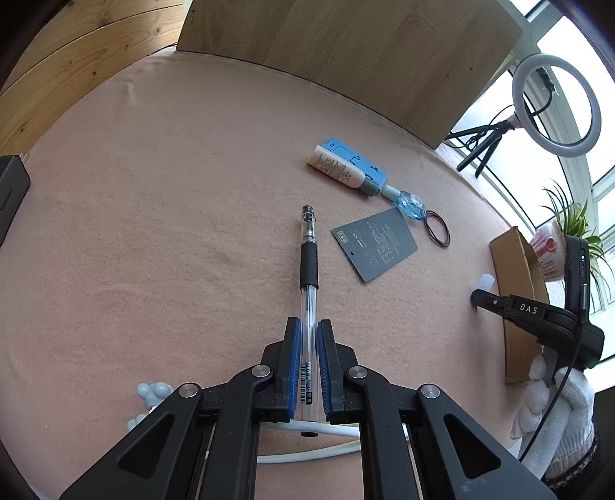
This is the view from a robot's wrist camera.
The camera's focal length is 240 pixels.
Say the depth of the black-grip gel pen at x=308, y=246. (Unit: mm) Close to 148 millimeters.
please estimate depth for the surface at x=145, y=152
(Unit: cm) It's roughly 14.5 centimeters from the lens.
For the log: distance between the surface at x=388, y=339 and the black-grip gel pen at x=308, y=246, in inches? Somewhere around 3.7 inches.
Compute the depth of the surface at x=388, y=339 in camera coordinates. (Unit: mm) Somewhere near 168 millimeters.
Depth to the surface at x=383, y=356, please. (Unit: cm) Close to 16.0 centimeters.
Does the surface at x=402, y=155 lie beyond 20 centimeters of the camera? Yes.
